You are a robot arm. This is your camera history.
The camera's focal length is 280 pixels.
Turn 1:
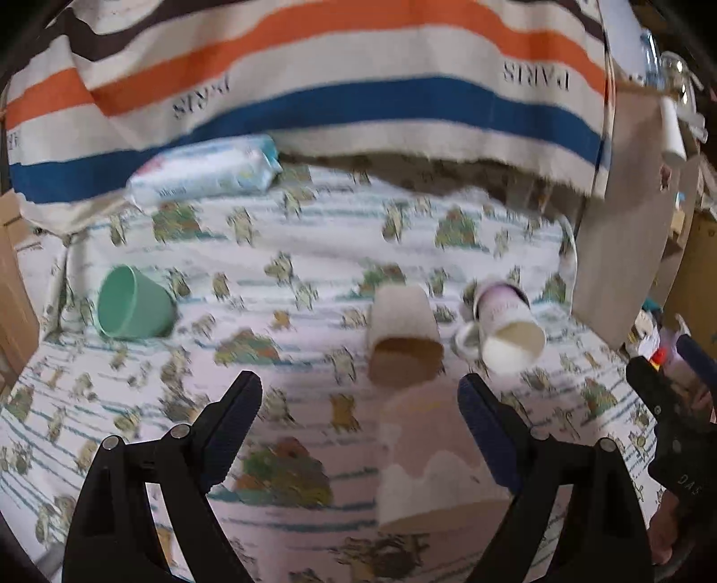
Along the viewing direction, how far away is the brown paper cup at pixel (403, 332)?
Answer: 24.1cm
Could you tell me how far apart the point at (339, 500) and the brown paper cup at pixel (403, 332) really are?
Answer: 15.2cm
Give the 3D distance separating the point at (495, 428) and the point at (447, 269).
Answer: 36.9cm
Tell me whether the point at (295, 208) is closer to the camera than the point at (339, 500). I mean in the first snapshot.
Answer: no
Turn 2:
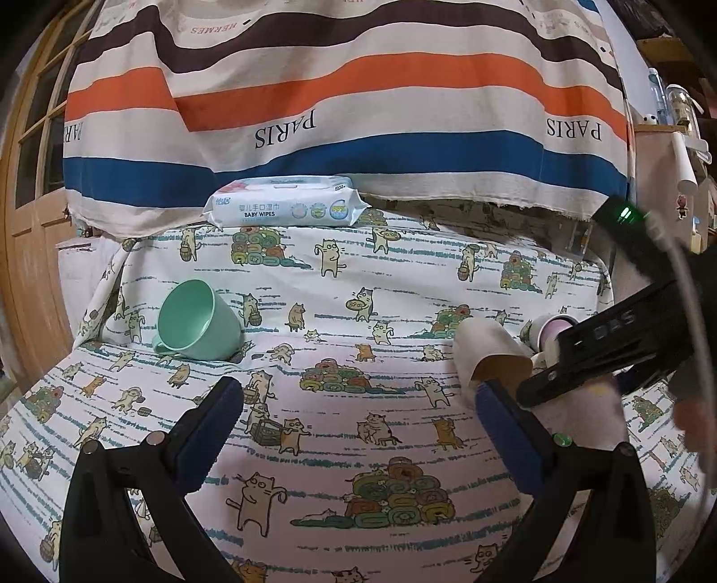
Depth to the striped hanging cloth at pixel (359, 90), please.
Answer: 32.9cm
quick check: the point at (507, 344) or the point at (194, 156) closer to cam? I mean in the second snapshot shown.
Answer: the point at (507, 344)
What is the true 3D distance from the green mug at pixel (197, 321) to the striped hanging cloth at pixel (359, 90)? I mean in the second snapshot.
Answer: 40.3cm
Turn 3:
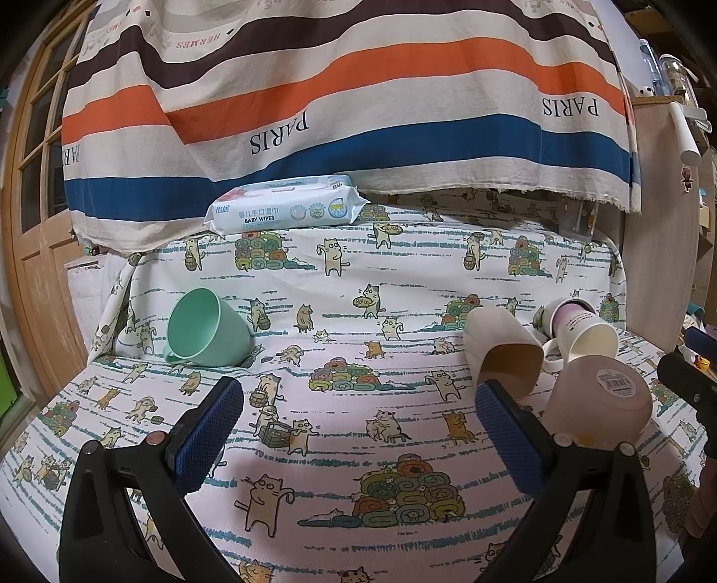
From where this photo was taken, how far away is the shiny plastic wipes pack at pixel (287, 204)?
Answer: 32.4cm
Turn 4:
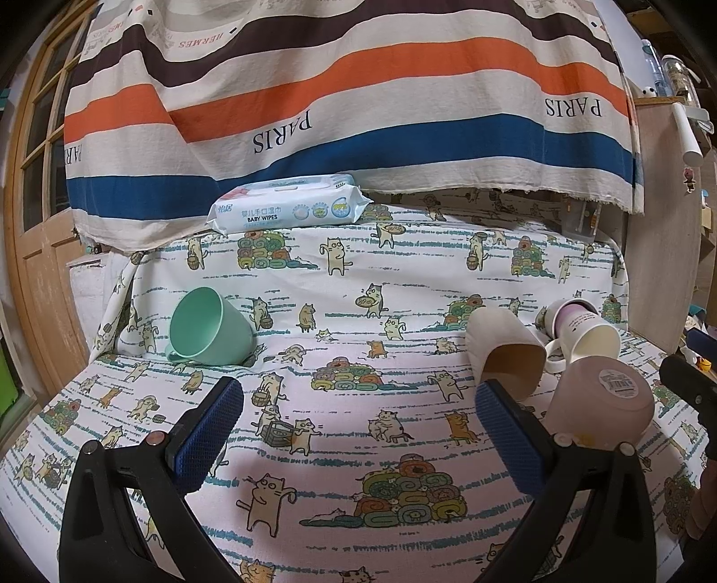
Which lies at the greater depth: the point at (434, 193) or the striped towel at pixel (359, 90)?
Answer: the point at (434, 193)
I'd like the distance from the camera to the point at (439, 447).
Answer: 19.7cm
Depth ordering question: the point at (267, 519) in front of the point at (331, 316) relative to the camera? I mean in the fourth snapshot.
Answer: yes
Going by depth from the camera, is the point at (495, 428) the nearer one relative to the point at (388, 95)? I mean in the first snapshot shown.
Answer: yes
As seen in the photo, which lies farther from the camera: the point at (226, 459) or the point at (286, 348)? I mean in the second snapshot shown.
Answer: the point at (286, 348)
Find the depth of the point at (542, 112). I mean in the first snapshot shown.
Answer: 26.7cm
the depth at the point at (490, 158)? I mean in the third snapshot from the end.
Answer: 32.5cm
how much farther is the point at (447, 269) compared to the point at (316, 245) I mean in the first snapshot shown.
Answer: 6.3cm
